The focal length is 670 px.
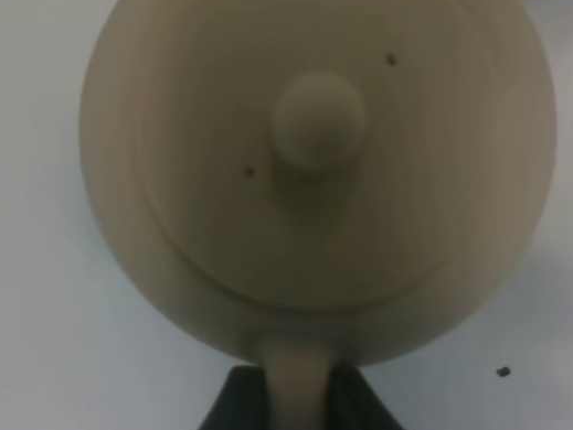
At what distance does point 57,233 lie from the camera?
0.28 meters

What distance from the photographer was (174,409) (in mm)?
270

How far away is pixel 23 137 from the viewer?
288 mm

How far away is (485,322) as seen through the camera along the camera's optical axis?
238mm

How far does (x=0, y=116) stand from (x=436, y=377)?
210mm

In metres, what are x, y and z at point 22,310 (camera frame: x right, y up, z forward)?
(-0.115, -0.042, 0.294)

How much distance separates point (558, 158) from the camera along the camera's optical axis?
0.22m

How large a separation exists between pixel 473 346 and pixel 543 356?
0.02 m

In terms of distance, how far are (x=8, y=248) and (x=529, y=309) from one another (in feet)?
0.70

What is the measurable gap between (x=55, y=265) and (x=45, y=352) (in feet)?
0.13

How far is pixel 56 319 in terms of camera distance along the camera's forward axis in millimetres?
288

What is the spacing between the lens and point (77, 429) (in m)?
0.29

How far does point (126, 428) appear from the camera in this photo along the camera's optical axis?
27.8cm

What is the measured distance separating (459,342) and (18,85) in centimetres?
20.8

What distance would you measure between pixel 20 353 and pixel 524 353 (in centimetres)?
21.0

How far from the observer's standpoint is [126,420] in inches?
10.94

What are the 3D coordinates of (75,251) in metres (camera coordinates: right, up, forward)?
(-0.089, -0.016, 0.282)

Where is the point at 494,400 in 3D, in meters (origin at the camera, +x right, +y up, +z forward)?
(0.074, -0.066, 0.239)
